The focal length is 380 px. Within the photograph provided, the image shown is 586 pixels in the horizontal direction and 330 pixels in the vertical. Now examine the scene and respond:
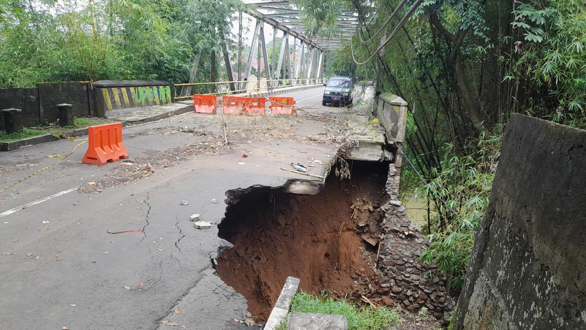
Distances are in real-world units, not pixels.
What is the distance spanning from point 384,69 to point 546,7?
6548mm

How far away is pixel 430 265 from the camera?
592 centimetres

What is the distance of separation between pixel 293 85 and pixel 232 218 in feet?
97.3

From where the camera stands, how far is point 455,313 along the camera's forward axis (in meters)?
4.05

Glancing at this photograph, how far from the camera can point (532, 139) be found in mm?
2908

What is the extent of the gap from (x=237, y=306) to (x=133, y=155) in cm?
612

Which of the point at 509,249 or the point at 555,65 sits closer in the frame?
the point at 509,249

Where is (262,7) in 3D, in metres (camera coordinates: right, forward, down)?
(-1.68, 21.03, -8.67)

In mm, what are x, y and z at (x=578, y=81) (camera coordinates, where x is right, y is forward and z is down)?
(4318, 5777, -1263)

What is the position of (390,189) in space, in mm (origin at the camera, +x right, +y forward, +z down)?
(2179, 8570, 549)

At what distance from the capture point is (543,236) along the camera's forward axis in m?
2.53

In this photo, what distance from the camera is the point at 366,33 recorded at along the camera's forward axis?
40.6 ft

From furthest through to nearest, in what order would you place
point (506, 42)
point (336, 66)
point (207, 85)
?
point (207, 85) → point (336, 66) → point (506, 42)

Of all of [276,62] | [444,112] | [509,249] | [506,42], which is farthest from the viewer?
[276,62]

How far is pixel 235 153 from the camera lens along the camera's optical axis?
30.3 feet

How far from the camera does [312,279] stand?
7047 millimetres

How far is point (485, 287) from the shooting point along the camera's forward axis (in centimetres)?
338

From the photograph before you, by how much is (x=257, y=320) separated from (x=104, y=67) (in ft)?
40.9

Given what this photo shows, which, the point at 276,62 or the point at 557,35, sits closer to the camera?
the point at 557,35

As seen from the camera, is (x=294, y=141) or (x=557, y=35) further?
(x=294, y=141)

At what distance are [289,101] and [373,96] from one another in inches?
140

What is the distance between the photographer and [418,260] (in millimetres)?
6066

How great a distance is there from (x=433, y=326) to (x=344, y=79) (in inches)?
733
